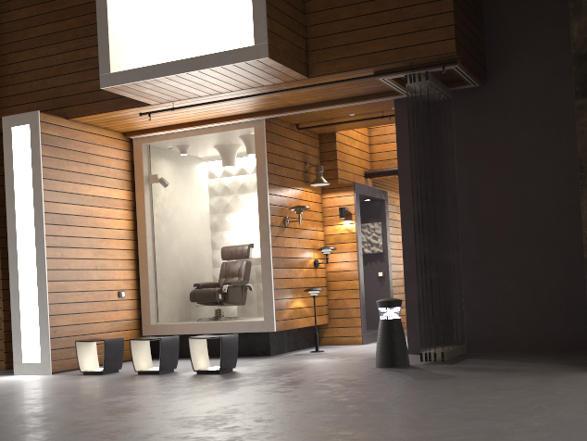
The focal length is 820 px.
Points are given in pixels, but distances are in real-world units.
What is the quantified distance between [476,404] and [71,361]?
5.92m

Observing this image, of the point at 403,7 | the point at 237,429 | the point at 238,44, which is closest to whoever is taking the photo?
the point at 237,429

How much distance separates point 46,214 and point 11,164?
30.6 inches

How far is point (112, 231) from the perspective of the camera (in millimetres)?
10782

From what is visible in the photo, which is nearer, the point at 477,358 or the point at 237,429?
the point at 237,429

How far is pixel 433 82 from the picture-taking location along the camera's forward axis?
8658 millimetres

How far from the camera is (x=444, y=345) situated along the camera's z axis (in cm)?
832

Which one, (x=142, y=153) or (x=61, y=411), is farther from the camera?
(x=142, y=153)

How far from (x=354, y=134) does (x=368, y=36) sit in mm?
4074

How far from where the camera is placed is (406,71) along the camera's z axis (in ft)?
27.7

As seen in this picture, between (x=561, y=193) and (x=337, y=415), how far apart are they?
482 centimetres

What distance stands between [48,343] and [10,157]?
7.45ft

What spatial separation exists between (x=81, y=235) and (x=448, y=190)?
4.54 meters

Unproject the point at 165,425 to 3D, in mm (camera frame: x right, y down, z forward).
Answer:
(-828, 1323, 5241)

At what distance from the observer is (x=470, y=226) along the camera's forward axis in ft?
30.8

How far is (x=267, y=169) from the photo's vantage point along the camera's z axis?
34.2ft

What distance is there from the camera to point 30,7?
10.5 m

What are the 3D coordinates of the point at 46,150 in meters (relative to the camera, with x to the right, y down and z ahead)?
(-2.91, -0.82, 9.82)

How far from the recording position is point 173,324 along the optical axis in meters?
10.9

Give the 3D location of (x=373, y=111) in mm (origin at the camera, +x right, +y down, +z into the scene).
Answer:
(1030, -1391, 10618)

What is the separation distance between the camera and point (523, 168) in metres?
9.16

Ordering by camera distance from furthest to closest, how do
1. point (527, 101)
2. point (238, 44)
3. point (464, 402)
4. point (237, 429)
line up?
point (238, 44), point (527, 101), point (464, 402), point (237, 429)
